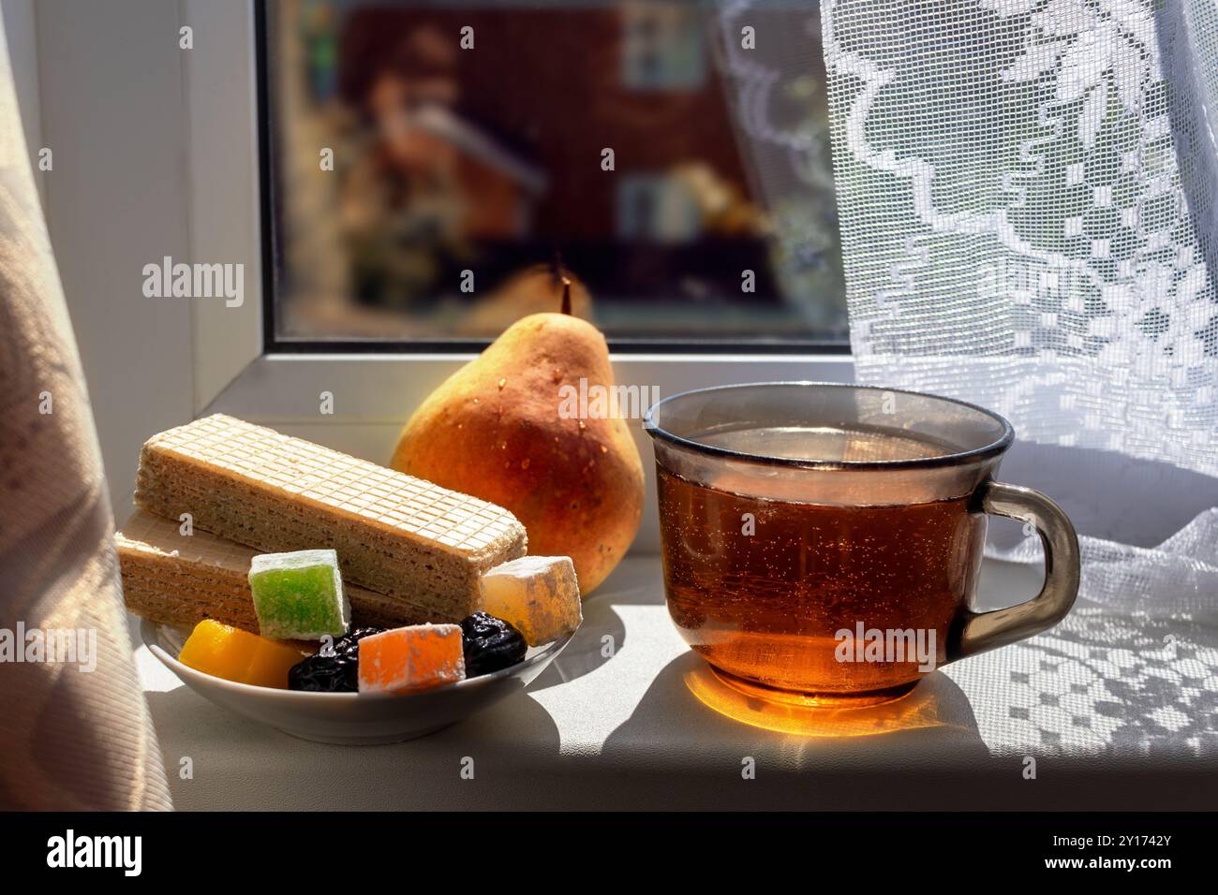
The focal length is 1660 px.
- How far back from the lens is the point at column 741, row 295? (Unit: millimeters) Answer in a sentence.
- In camera coordinates, the point at column 741, row 295 has a depth of 588mm.
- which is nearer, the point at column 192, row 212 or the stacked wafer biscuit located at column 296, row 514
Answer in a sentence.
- Of the point at column 192, row 212 and the stacked wafer biscuit located at column 296, row 514, the one in front from the camera's view is the stacked wafer biscuit located at column 296, row 514.
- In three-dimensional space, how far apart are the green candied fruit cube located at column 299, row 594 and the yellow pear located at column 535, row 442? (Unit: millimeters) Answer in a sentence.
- The green candied fruit cube located at column 299, row 594 and the yellow pear located at column 535, row 442 sit about 105mm from each other.
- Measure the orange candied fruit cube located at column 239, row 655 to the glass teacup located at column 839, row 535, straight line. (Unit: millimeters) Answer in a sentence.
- Between the orange candied fruit cube located at column 239, row 655 and the glass teacup located at column 839, row 535, the distance is 155mm.
